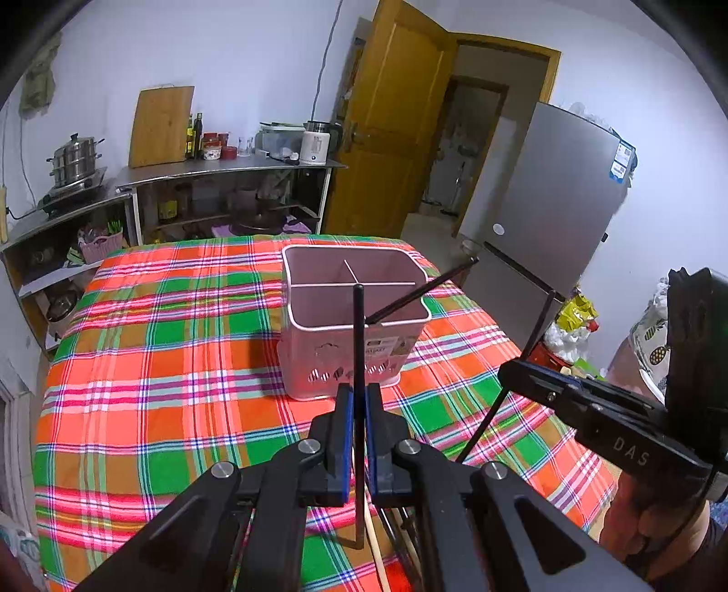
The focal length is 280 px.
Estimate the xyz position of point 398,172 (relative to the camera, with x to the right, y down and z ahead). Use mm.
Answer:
(271, -1057, 1824)

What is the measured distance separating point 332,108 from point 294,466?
2.06 metres

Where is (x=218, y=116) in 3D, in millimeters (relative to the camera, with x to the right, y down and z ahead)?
(-789, -1119, 1099)

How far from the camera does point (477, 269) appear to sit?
1.28 meters

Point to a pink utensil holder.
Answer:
[346,319]

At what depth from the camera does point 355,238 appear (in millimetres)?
677

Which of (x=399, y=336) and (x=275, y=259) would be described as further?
(x=275, y=259)

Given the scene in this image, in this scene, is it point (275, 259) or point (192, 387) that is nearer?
point (192, 387)

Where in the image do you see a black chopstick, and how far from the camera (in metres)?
(358, 346), 0.112 metres

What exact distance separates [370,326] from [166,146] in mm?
1531

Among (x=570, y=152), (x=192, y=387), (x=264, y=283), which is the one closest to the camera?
(x=192, y=387)

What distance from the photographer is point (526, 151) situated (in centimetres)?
89.6

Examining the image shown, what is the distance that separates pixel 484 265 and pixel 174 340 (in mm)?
1287

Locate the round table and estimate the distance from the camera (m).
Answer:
(150, 364), 0.267 m

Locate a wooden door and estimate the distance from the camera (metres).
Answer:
(391, 137), 1.567 metres

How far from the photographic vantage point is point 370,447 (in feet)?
0.27

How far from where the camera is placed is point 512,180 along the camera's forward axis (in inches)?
39.46

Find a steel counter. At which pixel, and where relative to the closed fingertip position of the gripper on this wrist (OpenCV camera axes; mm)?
[219,169], offset (-628, -697, 865)

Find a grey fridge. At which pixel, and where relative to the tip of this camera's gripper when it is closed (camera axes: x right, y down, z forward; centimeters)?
(555, 210), offset (81.5, -48.9, 76.7)

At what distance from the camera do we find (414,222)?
3093 mm

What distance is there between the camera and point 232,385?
288 mm

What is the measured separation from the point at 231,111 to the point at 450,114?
2.95m

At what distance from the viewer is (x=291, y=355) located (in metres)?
0.26
